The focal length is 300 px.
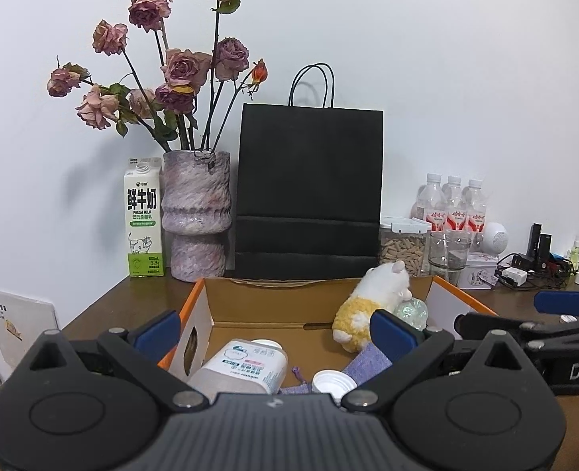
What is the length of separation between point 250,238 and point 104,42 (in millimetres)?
440

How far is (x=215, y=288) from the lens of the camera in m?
0.36

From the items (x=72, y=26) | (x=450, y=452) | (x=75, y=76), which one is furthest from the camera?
(x=72, y=26)

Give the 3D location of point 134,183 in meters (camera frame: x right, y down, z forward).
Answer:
(-0.290, -0.099, 0.500)

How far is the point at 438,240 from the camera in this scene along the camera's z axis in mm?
547

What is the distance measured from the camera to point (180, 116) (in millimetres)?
451

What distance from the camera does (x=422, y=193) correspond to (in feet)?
1.99

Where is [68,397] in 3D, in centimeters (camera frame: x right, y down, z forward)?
(-5.0, 3.7, 4.6)

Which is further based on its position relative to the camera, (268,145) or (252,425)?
(268,145)

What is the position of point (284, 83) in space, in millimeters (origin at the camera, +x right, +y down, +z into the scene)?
(-7, -317, 568)

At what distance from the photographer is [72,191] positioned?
0.59m

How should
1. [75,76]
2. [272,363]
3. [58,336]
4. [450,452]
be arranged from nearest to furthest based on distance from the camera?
[450,452] < [58,336] < [272,363] < [75,76]

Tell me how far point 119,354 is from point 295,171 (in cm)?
45.6

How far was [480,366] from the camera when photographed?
0.216 ft

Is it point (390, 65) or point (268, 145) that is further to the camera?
point (390, 65)

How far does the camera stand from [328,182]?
504 millimetres

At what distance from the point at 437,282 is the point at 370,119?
0.29 metres

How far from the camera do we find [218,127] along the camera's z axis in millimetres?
571

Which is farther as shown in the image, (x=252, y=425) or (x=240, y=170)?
(x=240, y=170)

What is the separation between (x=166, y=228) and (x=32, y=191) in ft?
1.65

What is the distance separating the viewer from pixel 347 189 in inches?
19.91

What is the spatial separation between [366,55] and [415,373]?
26.33 inches

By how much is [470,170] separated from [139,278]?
784mm
